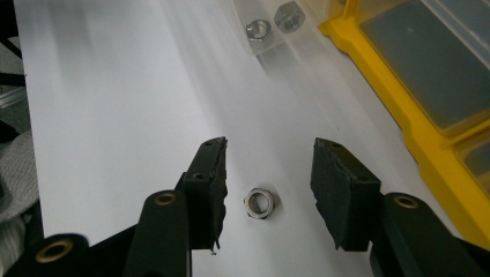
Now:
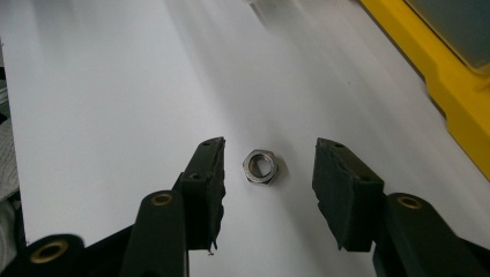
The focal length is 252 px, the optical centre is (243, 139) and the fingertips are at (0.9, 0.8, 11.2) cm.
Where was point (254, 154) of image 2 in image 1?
[254, 192]
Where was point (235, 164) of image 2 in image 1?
[236, 198]
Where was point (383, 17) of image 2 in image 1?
[368, 74]
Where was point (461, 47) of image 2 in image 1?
[430, 111]
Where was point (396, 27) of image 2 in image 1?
[379, 84]
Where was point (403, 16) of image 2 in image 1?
[385, 77]
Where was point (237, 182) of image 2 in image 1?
[238, 215]
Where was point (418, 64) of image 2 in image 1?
[397, 118]
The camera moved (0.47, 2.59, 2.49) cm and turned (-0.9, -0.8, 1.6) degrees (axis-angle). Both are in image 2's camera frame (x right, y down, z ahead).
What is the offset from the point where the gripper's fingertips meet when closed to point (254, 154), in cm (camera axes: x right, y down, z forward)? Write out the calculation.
In image 1: (254, 192)
Lens distortion: small
Without the rotation = (254, 192) rotated by (0.9, 0.8, -1.6) degrees = (259, 188)
Parallax in y = 188 - 154 = 34 px
Pixels from centre = 188 - 139 = 49 px
Depth = (focal length * move down - pixels from centre * move ahead) / parallax = (252 * 2.59 - 49 * 2.49) / 34 = (652.68 - 122.01) / 34 = 530.67 / 34 = 15.6 cm
Right of the camera = (x - centre x) * depth / focal length = (254 - 243) * 15.6 / 252 = 0.7 cm
Down from the camera = (y - centre y) * depth / focal length = (154 - 139) * 15.6 / 252 = 0.9 cm
From the fingertips = (right, down, depth) - fingertips = (0.7, 0.9, 15.6) - (0.9, 0.8, 11.2) = (-0.2, 0.1, 4.4) cm
Between the fingers? no
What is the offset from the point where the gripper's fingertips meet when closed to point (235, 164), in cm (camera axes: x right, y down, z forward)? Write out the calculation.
In image 1: (236, 198)
Lens distortion: small
Without the rotation = (236, 198) rotated by (0.9, 0.8, -1.6) degrees = (241, 194)
Parallax in y = 194 - 164 = 30 px
Pixels from centre = 194 - 139 = 55 px
Depth = (focal length * move down - pixels from centre * move ahead) / parallax = (252 * 2.59 - 55 * 2.49) / 30 = (652.68 - 136.95) / 30 = 515.73 / 30 = 17.2 cm
Right of the camera = (x - centre x) * depth / focal length = (235 - 243) * 17.2 / 252 = -0.5 cm
Down from the camera = (y - centre y) * depth / focal length = (164 - 139) * 17.2 / 252 = 1.7 cm
From the fingertips = (right, down, depth) - fingertips = (-0.5, 1.7, 17.2) - (0.9, 0.8, 11.2) = (-1.4, 0.9, 6.0) cm
Between the fingers? no
